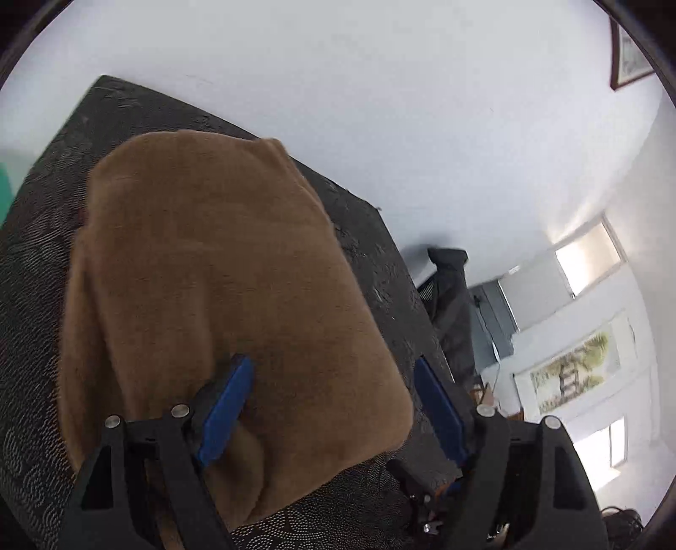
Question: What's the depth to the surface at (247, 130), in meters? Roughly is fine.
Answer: About 0.37m

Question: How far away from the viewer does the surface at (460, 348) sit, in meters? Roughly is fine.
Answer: About 1.02m

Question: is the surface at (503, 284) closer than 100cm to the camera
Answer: No

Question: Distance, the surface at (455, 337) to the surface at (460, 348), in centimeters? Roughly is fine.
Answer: About 6cm

